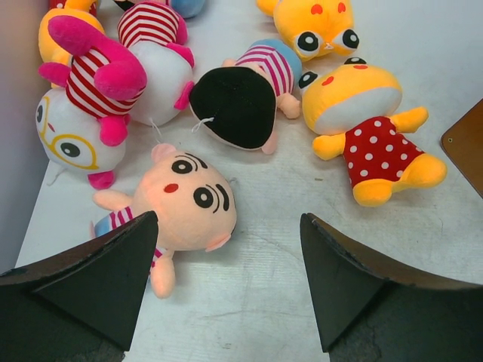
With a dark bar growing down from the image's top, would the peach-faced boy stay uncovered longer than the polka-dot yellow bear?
Yes.
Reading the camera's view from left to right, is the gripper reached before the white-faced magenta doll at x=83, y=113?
No.
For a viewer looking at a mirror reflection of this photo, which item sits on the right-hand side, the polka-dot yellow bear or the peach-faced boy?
The peach-faced boy.
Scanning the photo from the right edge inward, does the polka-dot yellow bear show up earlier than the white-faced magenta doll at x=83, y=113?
Yes.
